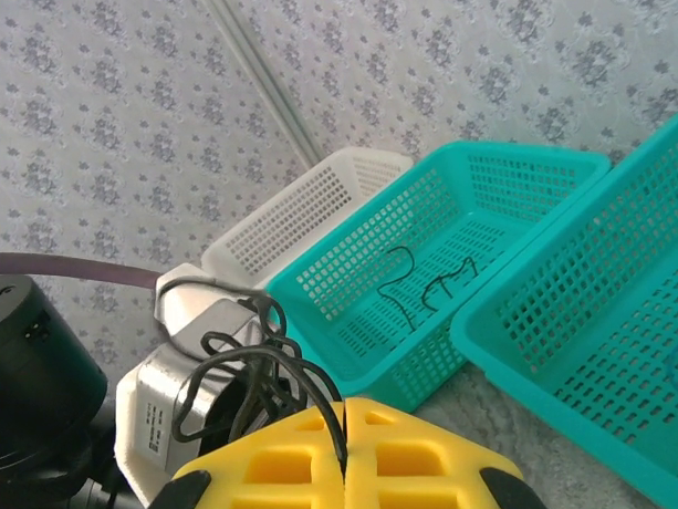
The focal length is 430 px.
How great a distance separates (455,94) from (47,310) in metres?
0.556

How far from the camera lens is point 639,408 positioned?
0.330 meters

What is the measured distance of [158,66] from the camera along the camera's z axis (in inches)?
27.88

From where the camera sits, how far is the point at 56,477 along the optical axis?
0.167 m

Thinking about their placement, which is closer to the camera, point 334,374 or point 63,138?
point 334,374

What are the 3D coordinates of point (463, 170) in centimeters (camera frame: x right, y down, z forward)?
(17.6, -11.8, 61.1)

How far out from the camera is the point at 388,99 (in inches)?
26.52

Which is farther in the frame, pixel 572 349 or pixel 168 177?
pixel 168 177

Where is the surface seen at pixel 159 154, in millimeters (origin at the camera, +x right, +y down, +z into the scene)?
(-301, -168, 723)

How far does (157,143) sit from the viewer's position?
2.359 feet

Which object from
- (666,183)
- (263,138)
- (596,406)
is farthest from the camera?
(263,138)

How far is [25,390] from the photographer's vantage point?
15.5cm

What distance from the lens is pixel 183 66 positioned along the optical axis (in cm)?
73.2

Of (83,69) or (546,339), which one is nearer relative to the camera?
(546,339)

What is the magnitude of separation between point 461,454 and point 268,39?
2.689 feet

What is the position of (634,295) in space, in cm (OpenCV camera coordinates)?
(27.8, 3.9, 40.3)

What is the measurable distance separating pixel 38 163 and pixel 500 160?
2.105 feet

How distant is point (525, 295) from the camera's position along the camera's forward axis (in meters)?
0.368

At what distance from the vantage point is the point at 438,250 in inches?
24.06

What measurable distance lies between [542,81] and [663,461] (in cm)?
40.0

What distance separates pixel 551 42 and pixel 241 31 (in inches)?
20.96

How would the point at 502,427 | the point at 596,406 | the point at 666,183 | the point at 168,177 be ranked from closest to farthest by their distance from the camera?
the point at 596,406, the point at 502,427, the point at 666,183, the point at 168,177

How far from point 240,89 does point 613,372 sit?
727mm
